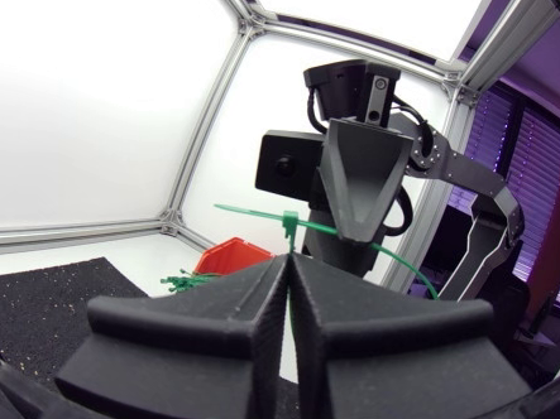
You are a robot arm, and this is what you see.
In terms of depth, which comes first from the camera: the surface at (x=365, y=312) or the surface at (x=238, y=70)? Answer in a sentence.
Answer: The surface at (x=365, y=312) is in front.
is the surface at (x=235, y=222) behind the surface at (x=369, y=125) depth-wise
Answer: Yes
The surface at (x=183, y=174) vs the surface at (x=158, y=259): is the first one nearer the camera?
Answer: No
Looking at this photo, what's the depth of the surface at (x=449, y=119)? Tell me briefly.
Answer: Estimated at 66.8 centimetres.
